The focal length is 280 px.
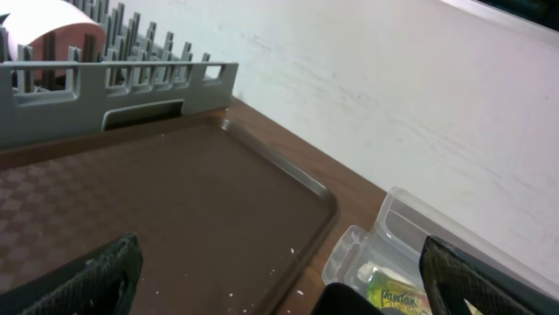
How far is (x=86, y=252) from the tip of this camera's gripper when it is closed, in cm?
23.0

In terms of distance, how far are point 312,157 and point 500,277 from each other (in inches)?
20.93

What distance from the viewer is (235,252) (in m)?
0.311

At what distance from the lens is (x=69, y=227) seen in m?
0.257

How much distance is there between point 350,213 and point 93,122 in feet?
1.322

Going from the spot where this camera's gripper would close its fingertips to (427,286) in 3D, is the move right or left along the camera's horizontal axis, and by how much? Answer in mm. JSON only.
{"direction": "right", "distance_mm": 47}

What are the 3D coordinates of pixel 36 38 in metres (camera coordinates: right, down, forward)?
(-0.279, -0.136, 0.326)

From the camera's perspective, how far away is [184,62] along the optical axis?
0.456 metres

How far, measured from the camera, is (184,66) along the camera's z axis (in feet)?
1.503

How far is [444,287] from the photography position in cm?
7.9

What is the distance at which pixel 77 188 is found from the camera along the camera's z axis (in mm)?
295

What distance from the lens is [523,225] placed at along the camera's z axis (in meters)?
0.510

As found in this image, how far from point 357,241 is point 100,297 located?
14.94 inches

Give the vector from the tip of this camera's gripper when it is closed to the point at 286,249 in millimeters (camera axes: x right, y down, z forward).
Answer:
(11, 78, 249)

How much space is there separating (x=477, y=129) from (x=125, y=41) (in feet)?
2.367

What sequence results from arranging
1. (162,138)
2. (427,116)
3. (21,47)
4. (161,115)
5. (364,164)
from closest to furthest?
(21,47), (162,138), (161,115), (427,116), (364,164)

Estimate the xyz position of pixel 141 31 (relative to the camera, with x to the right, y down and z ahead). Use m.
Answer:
(-0.379, -0.351, 0.790)

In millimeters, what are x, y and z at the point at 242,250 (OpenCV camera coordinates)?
(-38, 105, 315)

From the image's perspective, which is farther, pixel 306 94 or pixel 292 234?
pixel 306 94

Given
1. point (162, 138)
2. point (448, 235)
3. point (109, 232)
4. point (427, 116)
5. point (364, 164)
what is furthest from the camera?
point (364, 164)

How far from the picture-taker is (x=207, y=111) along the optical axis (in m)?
0.572

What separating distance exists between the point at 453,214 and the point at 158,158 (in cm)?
55.1

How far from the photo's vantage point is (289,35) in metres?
0.611

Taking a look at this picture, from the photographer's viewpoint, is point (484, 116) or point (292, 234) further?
point (484, 116)

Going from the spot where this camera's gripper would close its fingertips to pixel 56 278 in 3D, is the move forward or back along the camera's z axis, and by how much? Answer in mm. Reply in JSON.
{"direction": "back", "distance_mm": 27}

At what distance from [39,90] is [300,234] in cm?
34.5

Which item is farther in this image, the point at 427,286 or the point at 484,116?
the point at 484,116
